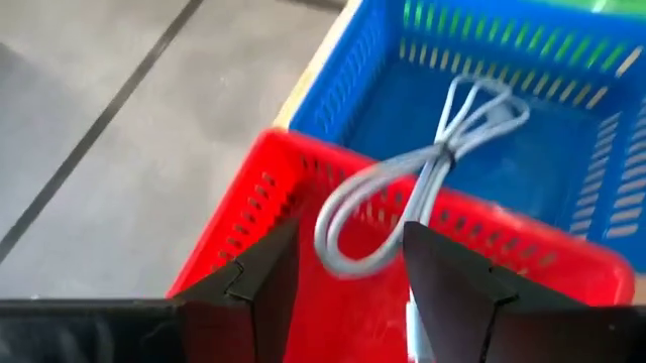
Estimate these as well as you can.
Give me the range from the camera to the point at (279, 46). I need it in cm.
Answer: Roughly 145.9 cm from the viewpoint.
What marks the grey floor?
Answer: A dark straight line.
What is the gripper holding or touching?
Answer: It appears to hold a white cable.
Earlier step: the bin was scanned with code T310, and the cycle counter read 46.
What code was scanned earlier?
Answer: The scanned code was T310.
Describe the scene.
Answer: A bundled white cable with a dark tie is seen above a red basket and a blue basket. Dark gripper fingers reach in from the bottom of the view, and a grey floor is visible on the left.
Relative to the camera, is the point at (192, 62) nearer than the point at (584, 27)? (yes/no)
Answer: no
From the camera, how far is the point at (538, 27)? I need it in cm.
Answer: The camera is 16.9 cm from the point at (538, 27).
